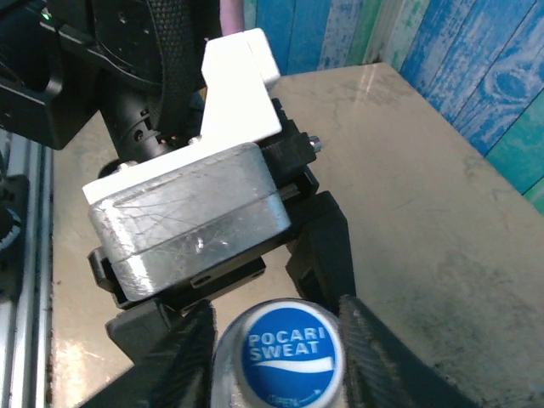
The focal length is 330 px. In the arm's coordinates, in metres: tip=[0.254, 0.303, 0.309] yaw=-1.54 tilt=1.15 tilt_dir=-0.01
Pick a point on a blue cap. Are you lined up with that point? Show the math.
Blue cap: at (290, 363)
Where the gripper would land, going straight down: (277, 315)
Gap right in the picture ≈ 0.002 m
Gap up in the picture ≈ -0.014 m
Picture right, in the arm's axes = (cos(yaw), sin(yaw)) = (cos(-1.54), sin(-1.54)) = (0.031, -1.000)
Picture up, in the arm's axes = (-sin(yaw), cos(yaw)) = (1.000, 0.031)
Move = gap right × picture right + gap up × picture up = 0.002 × (0.031, -1.000) + (-0.014) × (1.000, 0.031) = (-0.014, -0.002) m
New position = tip + move = (0.254, 0.303) + (-0.014, -0.002) = (0.240, 0.301) m
Distance to move = √((-0.014)² + (-0.002)²) = 0.014 m
Lined up (within 0.02 m)? 0.014 < 0.02, so yes
